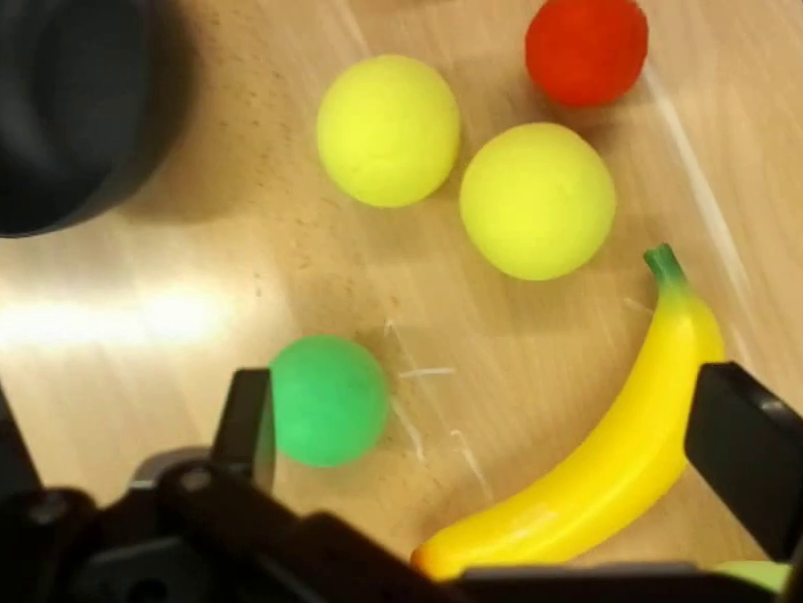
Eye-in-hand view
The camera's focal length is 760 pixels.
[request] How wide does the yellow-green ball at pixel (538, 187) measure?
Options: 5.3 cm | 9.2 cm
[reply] 5.3 cm
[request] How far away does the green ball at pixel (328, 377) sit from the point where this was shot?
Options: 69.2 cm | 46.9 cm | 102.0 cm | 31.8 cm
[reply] 31.8 cm
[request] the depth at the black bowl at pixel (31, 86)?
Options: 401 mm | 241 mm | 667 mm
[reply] 401 mm
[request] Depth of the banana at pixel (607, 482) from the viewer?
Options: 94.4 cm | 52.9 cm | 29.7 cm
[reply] 29.7 cm
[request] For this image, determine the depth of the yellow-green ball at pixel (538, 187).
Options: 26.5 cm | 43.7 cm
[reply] 26.5 cm
